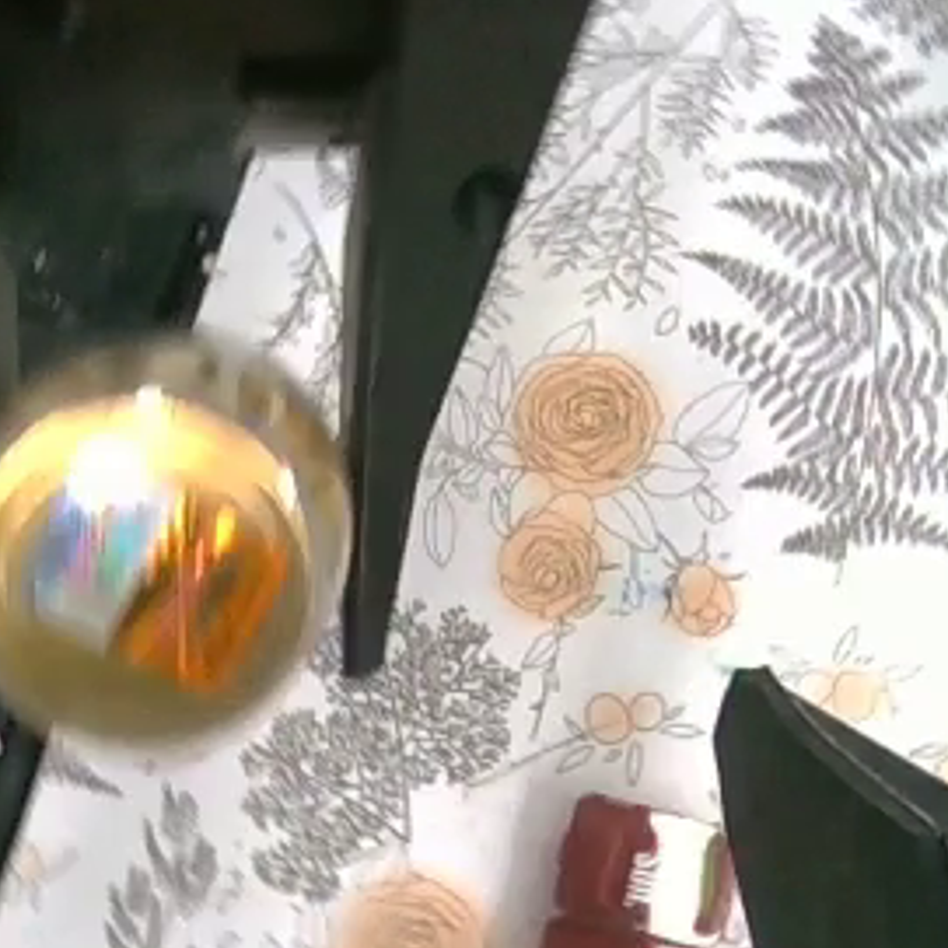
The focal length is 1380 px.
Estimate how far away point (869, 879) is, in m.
0.108
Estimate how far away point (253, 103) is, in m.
0.199
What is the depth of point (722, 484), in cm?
35.9
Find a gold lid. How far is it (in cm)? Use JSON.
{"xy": [152, 568], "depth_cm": 14.6}
